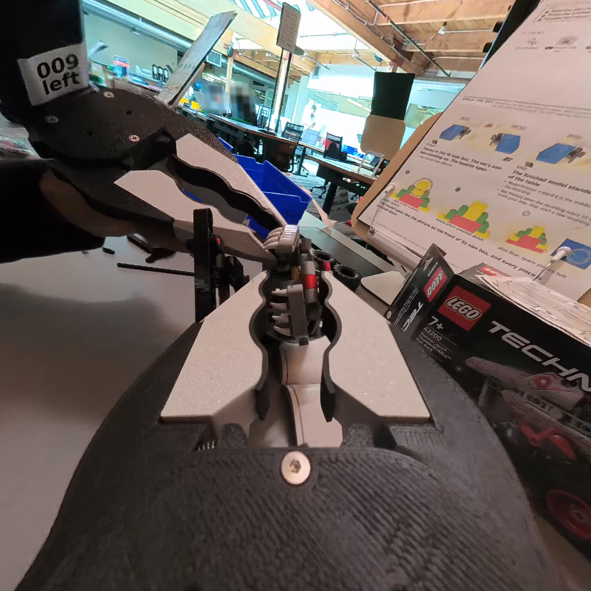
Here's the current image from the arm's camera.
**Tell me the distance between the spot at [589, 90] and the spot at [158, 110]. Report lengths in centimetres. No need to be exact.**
Looks like 47 cm.

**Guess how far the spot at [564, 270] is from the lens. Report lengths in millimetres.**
It's roughly 265 mm from the lens.

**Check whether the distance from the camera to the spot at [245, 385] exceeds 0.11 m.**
nope

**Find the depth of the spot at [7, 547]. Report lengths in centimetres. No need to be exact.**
About 12 cm.

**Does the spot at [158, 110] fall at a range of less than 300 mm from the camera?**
yep

